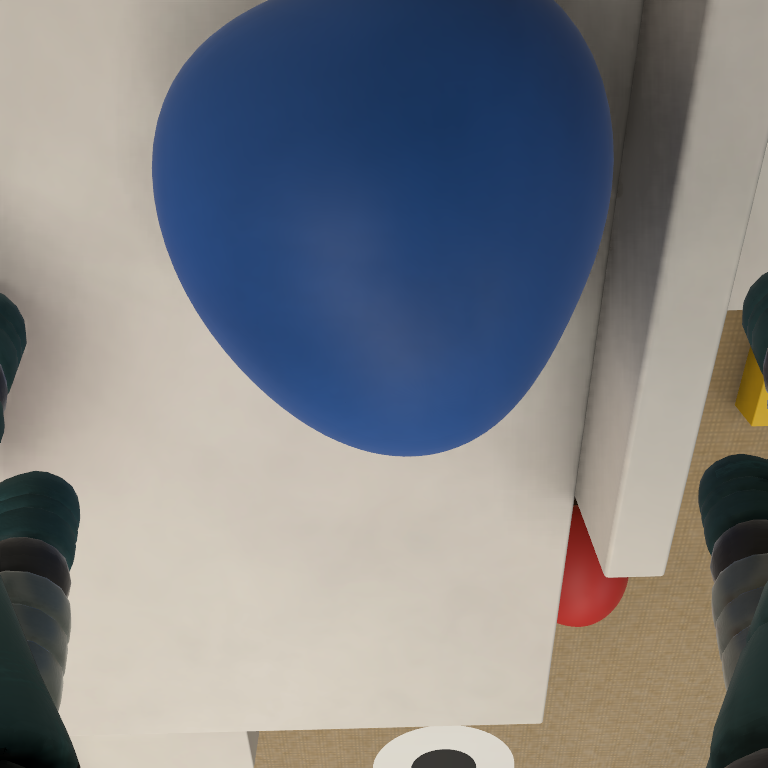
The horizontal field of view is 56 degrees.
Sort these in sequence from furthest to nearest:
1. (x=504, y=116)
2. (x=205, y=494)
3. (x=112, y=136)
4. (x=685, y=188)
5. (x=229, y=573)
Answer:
(x=229, y=573) > (x=205, y=494) > (x=112, y=136) > (x=685, y=188) > (x=504, y=116)

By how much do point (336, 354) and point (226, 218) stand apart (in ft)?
0.126

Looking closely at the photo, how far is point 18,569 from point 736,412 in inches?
38.35

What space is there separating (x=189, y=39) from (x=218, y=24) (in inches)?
0.43

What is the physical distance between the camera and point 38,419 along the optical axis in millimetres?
314

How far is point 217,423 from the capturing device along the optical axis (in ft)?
1.037

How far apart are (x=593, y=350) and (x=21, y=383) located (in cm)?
23.9

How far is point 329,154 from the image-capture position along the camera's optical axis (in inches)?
5.78

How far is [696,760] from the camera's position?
1332mm

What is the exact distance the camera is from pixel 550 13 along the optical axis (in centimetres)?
16.8

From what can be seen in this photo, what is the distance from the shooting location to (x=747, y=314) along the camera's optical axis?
0.115m

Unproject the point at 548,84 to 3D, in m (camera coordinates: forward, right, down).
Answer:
(0.159, 0.036, -0.065)

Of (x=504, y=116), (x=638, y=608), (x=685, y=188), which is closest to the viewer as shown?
(x=504, y=116)

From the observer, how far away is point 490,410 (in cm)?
18.4

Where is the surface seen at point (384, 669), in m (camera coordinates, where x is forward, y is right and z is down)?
(0.401, 0.000, 0.157)

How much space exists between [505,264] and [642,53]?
0.430 feet

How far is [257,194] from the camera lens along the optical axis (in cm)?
15.3

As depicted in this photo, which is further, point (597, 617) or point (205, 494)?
point (597, 617)

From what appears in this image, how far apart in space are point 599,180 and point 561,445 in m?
0.169

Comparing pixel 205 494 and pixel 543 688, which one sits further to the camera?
pixel 543 688

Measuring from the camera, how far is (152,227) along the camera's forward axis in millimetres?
271

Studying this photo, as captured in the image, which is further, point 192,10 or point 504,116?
point 192,10

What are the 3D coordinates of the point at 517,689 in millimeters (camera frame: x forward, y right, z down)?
(411, 75, 173)
